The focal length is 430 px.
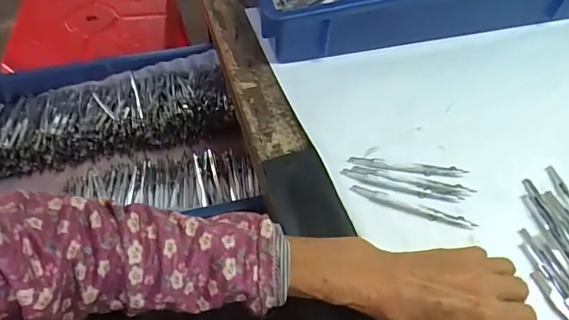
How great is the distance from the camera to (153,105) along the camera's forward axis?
2.011 feet

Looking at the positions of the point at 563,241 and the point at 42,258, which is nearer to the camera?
the point at 42,258

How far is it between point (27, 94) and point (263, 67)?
40.9cm

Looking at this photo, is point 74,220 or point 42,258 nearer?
point 42,258

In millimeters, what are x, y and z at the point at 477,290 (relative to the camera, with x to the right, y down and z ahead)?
(121, 82, 270)

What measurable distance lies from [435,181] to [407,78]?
12.6 cm

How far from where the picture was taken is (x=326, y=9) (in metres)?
0.43

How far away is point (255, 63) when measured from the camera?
0.50 meters

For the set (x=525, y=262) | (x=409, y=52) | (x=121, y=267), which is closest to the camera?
(x=121, y=267)

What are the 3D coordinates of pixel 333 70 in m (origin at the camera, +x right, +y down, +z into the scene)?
(0.053, -0.097, 0.471)

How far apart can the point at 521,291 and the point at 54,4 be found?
97.8 cm

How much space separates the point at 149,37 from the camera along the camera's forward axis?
2.887 ft

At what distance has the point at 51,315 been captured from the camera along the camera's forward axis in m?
0.26

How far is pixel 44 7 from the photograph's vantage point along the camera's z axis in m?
0.87

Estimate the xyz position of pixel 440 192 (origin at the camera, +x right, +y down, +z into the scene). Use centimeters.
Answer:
(14.0, 3.0, 38.9)

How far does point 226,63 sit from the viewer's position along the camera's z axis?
1.648 feet

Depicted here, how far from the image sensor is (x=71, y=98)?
65.8 centimetres

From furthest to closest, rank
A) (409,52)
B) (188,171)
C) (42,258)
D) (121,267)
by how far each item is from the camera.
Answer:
(188,171), (409,52), (121,267), (42,258)

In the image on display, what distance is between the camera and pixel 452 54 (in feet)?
1.66

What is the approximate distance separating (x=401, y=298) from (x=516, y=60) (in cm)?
37.6

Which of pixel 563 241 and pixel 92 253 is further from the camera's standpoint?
pixel 563 241

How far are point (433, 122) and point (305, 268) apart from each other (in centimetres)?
24.3

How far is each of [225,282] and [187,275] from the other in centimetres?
2.5
